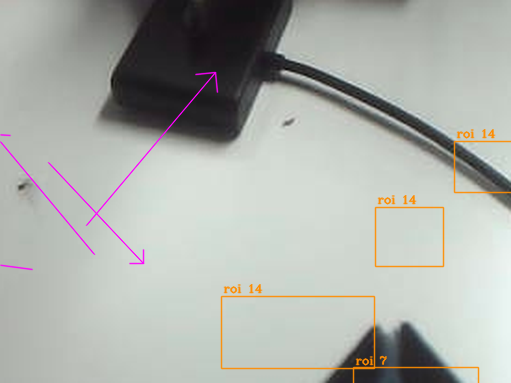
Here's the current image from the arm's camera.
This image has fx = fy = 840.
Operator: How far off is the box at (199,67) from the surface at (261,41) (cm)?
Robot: 2.7 cm
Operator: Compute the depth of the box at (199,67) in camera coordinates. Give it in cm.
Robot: 32.7 cm
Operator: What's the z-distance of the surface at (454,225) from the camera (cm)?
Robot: 30.2 cm
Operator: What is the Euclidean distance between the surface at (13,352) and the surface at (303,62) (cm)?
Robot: 15.4 cm
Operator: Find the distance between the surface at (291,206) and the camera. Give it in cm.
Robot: 31.9 cm
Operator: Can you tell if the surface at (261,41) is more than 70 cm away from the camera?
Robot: nope
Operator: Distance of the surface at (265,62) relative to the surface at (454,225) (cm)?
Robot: 10.2 cm
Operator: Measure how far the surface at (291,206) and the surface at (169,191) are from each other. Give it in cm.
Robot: 4.7 cm
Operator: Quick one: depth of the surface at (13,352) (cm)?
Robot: 30.8 cm
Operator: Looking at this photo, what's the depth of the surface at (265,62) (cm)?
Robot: 34.0 cm
